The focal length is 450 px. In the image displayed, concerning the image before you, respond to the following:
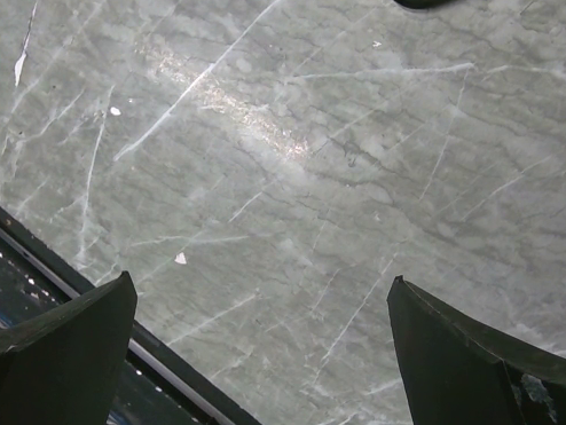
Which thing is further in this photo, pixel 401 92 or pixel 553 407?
pixel 401 92

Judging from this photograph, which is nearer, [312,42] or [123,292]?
[123,292]

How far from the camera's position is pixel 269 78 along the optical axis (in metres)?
0.252

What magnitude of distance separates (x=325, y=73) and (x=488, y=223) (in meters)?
0.114

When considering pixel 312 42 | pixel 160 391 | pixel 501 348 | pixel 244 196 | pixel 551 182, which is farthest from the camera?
pixel 160 391

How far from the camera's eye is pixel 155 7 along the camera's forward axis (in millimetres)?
267

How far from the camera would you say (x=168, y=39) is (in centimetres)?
26.9

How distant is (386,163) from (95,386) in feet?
0.580

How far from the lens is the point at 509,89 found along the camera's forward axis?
8.31 inches

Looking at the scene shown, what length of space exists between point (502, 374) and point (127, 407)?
35.8cm

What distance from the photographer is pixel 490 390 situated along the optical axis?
7.9 centimetres

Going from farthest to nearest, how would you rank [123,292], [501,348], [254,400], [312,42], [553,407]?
[254,400]
[312,42]
[123,292]
[501,348]
[553,407]

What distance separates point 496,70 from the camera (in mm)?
211

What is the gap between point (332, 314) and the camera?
0.274 metres

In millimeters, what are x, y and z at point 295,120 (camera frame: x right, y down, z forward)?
(7, -51, 253)

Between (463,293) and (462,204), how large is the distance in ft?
0.162

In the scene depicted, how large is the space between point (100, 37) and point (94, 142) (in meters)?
0.068

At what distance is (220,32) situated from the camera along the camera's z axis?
10.08 inches

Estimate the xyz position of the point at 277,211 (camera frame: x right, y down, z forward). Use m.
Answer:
(-0.003, 0.000, 0.270)

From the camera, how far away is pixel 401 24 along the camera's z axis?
0.725 ft

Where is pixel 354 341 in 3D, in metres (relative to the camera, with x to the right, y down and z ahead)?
(0.044, 0.079, 0.273)

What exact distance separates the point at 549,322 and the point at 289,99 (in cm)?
18.0

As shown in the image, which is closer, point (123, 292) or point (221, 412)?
point (123, 292)
